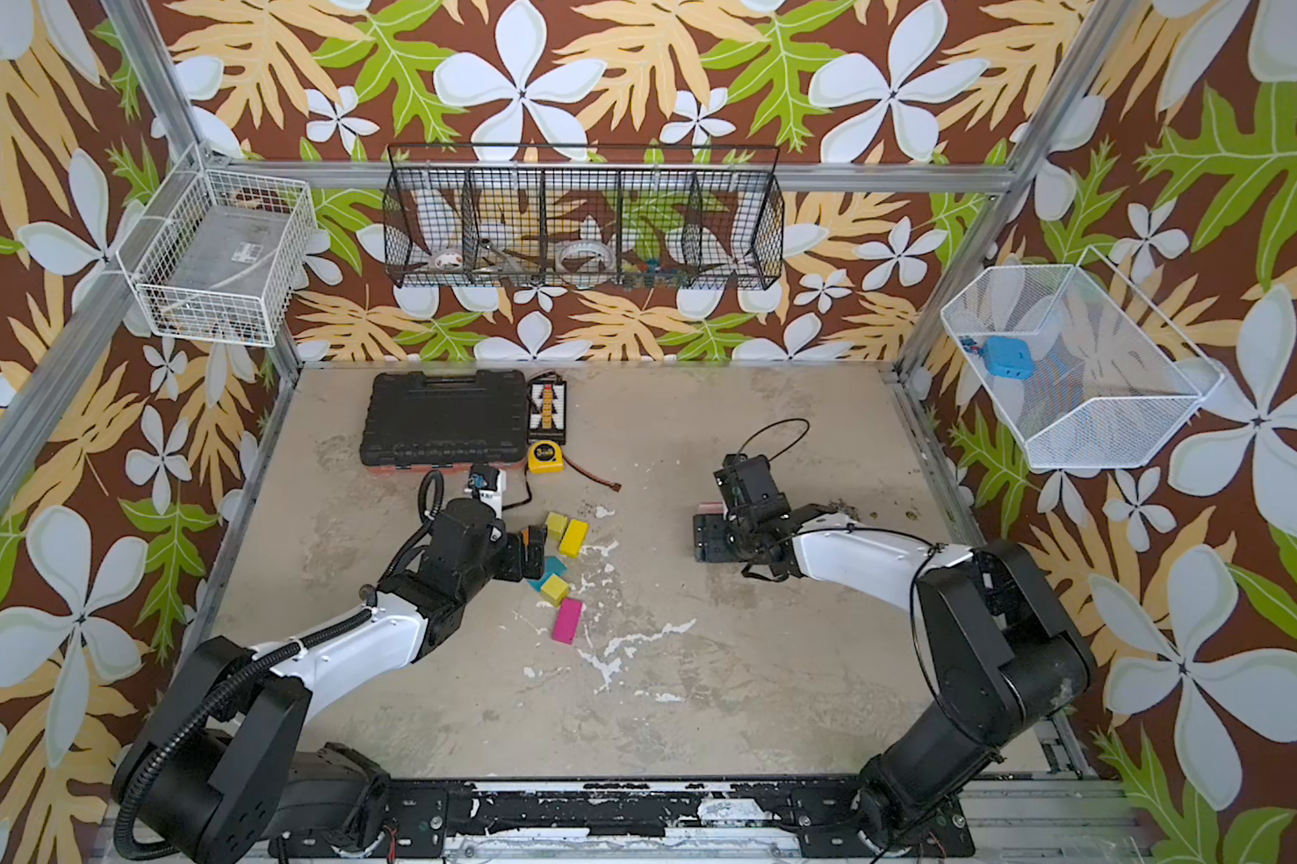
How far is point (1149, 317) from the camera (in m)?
0.74
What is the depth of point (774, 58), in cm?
83.4
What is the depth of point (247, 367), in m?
1.14
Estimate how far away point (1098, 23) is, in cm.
78.9
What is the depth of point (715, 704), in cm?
84.5
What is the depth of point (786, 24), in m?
0.81
